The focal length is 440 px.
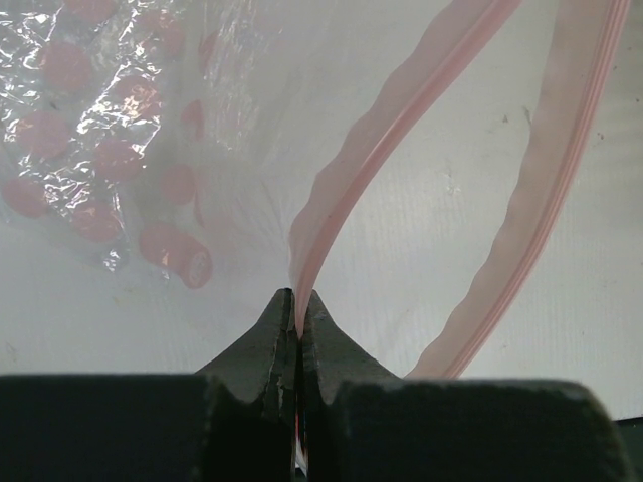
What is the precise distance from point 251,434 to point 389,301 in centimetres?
28.0

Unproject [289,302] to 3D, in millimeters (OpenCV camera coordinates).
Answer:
(-10, 18, 127)

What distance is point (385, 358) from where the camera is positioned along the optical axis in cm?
32.5

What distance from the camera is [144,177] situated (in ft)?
0.96

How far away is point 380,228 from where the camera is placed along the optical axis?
0.32 meters

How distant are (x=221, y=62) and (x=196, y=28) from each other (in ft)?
0.09

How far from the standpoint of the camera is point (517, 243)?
0.33m

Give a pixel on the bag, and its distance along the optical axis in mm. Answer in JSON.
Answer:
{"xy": [74, 151], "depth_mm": 285}

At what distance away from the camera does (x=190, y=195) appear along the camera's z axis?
298mm

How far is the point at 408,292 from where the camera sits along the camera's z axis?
0.32m

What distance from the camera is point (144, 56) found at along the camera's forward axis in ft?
0.92

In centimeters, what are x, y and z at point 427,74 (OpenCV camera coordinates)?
(7.3, -11.7, 31.3)

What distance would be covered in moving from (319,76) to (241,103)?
5.8 cm

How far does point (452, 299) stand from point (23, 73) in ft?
1.09

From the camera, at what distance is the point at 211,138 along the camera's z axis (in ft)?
0.97
